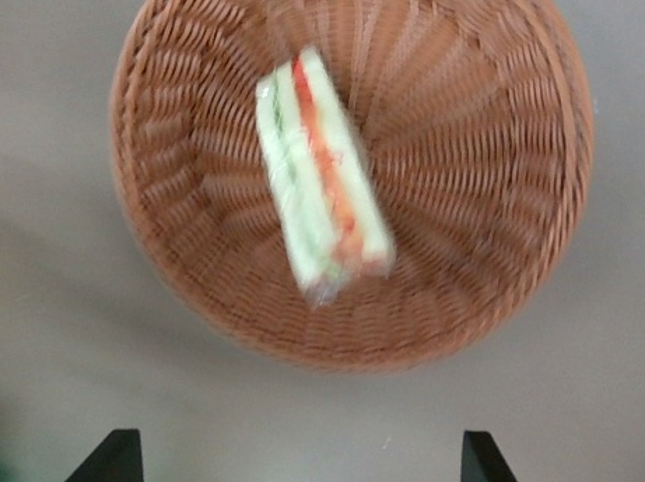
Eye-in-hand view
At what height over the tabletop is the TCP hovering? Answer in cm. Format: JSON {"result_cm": 25.3}
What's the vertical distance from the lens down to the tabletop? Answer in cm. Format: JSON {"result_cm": 37.4}
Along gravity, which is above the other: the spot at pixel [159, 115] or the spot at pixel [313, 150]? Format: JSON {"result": "spot at pixel [313, 150]"}
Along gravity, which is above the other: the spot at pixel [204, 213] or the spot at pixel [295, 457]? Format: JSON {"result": "spot at pixel [204, 213]"}
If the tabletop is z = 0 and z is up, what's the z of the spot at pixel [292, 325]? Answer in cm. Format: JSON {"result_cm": 4.0}
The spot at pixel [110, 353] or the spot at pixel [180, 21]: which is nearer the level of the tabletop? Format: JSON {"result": "spot at pixel [110, 353]"}
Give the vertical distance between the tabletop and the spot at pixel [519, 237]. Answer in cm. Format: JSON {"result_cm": 3.4}
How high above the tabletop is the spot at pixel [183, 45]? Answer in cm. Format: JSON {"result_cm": 3.4}
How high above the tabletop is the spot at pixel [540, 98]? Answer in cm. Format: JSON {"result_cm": 3.7}
